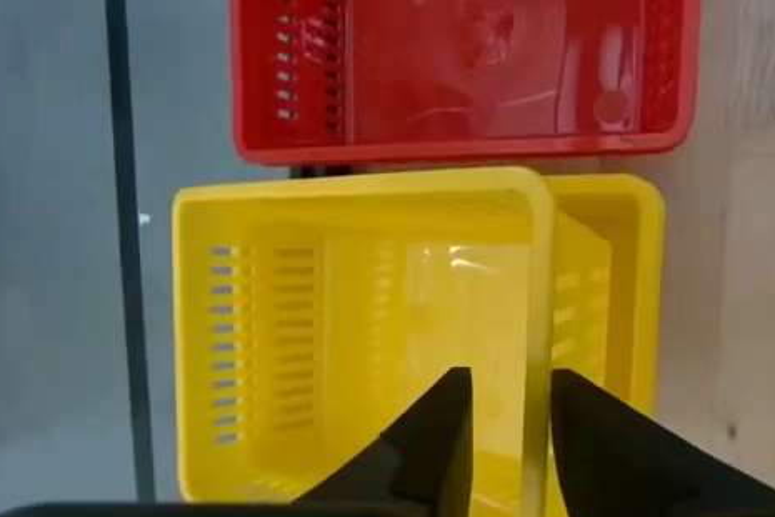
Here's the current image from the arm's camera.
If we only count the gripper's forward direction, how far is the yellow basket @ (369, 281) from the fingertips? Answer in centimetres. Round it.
roughly 11 centimetres

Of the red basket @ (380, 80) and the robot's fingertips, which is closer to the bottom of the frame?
the robot's fingertips

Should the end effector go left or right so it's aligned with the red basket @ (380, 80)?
left

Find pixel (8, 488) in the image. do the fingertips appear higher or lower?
higher

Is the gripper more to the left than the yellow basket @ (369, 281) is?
no

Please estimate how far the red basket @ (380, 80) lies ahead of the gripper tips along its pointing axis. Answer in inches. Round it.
roughly 6 inches

